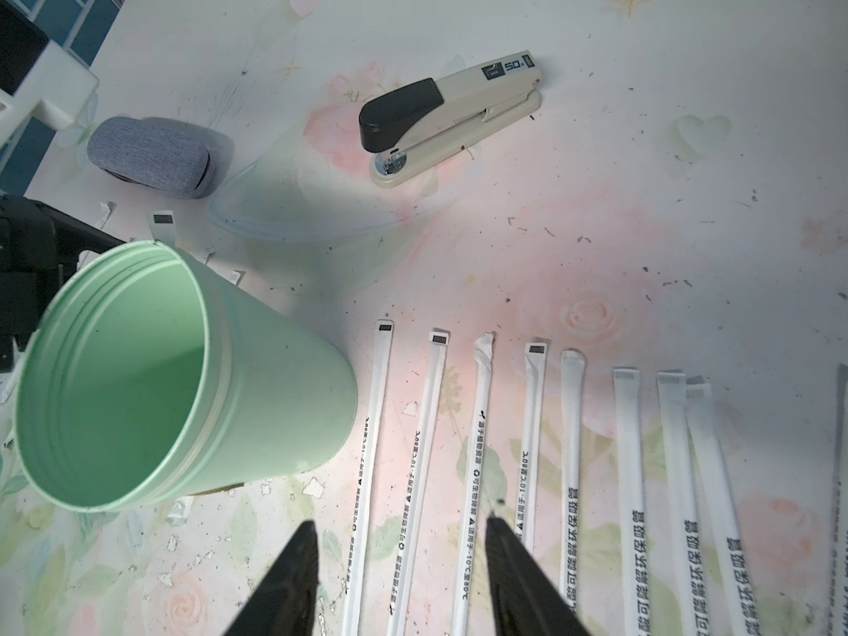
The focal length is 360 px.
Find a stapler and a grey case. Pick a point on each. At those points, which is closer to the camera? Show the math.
Stapler: pixel (431, 117), depth: about 28.0 cm
Grey case: pixel (156, 157), depth: about 36.5 cm
Comparison: 28.0 < 36.5
Closer: stapler
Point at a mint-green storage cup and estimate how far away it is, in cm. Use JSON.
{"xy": [124, 429], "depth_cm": 20.4}
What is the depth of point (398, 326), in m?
0.291
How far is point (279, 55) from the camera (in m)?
0.407
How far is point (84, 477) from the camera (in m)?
0.165
